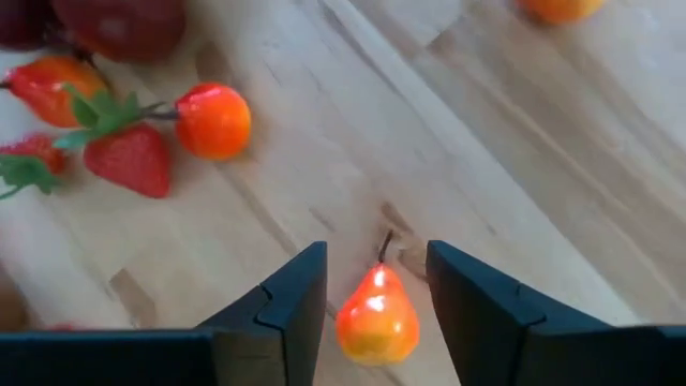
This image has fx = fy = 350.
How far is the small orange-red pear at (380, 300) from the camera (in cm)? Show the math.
Real size ≈ 2.8 cm
Edges: (336, 315), (406, 293)
Apparent size = √((406 - 336)² + (315 - 293)²) = 73 px
Distance from the camera = focal length × real size / apparent size = 350 × 2.8 / 73 = 13.4 cm
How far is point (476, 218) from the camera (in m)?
0.140
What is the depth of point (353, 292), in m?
0.149
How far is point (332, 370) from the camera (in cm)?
15.1
